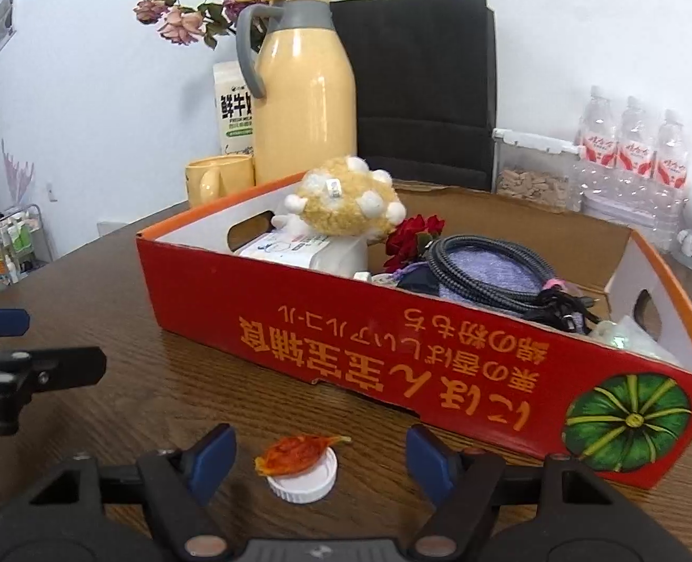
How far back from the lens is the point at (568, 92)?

49.1 cm

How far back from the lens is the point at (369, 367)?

17.9 cm

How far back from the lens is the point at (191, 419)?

18.1 cm

